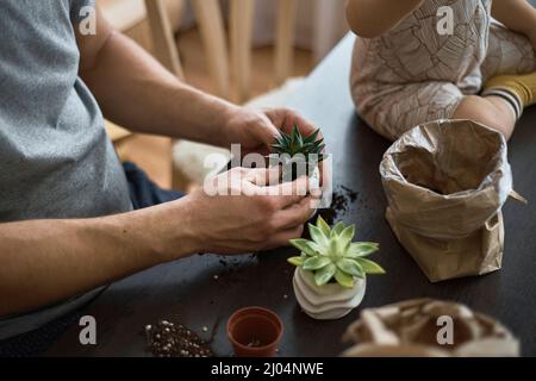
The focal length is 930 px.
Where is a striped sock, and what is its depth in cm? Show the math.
Pixel: (508, 99)
Edge pixels: (485, 89), (522, 110)
Size in pixels = √((522 - 485)² + (110 - 89)²) = 43 px
Real size ≈ 6.2 cm
Depth = focal length · real size / size in pixels = 930 · 6.2 / 43 = 134.1 cm
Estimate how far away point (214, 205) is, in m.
1.152
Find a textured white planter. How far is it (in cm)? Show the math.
Pixel: (325, 297)
Edge pixels: (294, 291), (360, 303)
Size in pixels = √((360 - 294)² + (303 - 291)²) = 67 px
Real size ≈ 7.6 cm
Depth = focal length · real size / size in pixels = 930 · 7.6 / 67 = 105.5 cm
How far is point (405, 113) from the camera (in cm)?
132.5
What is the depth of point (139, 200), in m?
1.515
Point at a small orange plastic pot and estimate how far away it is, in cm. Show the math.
Pixel: (255, 332)
Edge pixels: (228, 329), (281, 336)
Size in pixels = √((281 - 228)² + (336 - 329)²) = 53 px
Real size ≈ 6.0 cm
Depth = focal length · real size / size in pixels = 930 · 6.0 / 53 = 105.3 cm
